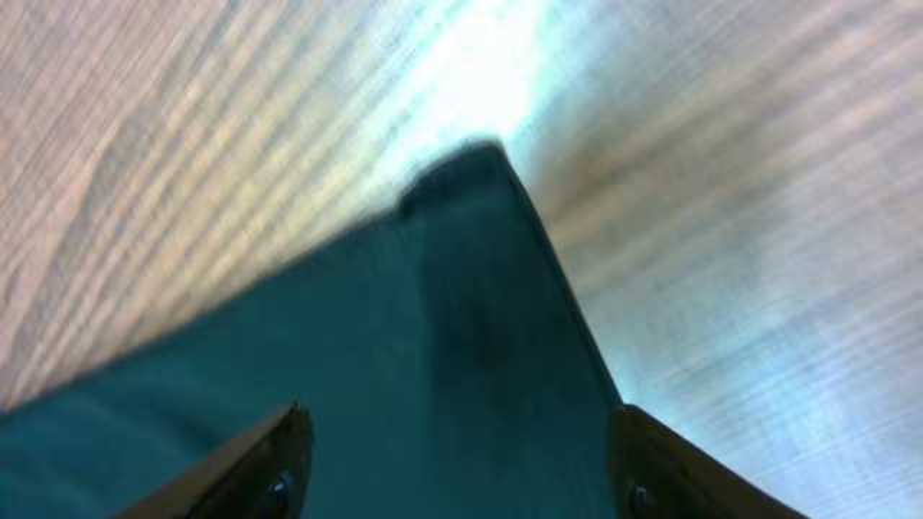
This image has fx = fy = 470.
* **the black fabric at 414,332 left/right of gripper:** Left
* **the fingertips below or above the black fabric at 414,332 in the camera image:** Below
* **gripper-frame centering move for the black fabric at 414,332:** Left: 1.6 centimetres, down: 2.3 centimetres
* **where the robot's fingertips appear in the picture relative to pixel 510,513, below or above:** Above
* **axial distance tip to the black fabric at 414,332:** 6.9 centimetres
